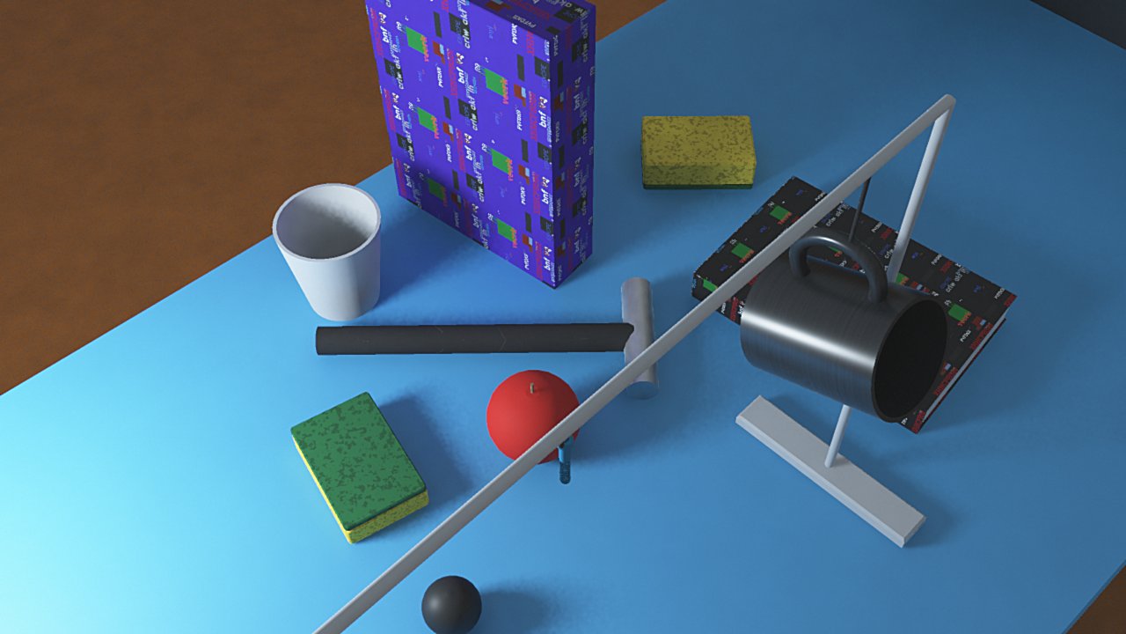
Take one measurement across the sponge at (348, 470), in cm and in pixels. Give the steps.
Actual span ≈ 6.9 cm
Edges: (318, 488), (399, 443)
Apparent span = sqrt((399 - 318)^2 + (488 - 443)^2) = 93 px
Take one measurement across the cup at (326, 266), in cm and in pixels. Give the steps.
Actual span ≈ 11.5 cm
Edges: (326, 184), (326, 318)
Apparent span = 318 - 184 = 134 px
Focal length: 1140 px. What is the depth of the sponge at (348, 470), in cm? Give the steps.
Depth = focal length * actual span / apparent span = 1140 * 6.9 / 93 = 84.6 cm
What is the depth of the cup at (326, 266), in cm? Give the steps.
Depth = focal length * actual span / apparent span = 1140 * 11.5 / 134 = 97.8 cm
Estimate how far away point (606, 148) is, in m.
1.13
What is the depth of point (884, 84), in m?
1.19
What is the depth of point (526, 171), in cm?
92.5
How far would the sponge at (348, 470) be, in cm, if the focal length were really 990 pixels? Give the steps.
Depth = focal length * actual span / apparent span = 990 * 6.9 / 93 = 73.5 cm
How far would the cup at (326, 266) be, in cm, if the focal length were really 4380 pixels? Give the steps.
Depth = focal length * actual span / apparent span = 4380 * 11.5 / 134 = 375.9 cm
